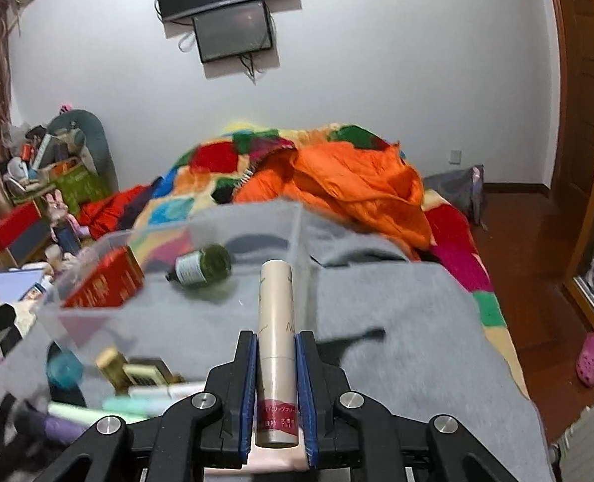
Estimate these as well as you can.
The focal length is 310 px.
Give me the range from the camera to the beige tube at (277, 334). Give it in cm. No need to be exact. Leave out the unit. 11
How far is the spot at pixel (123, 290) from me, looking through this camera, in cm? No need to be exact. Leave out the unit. 33
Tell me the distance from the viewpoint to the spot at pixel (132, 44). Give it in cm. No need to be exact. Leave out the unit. 136
